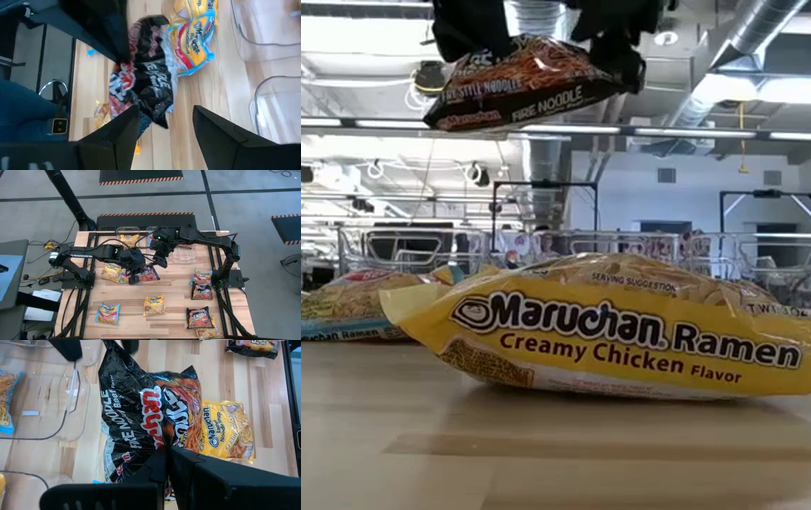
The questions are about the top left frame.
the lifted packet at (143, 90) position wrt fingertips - Left 2 cm / up 1 cm / forward 2 cm.
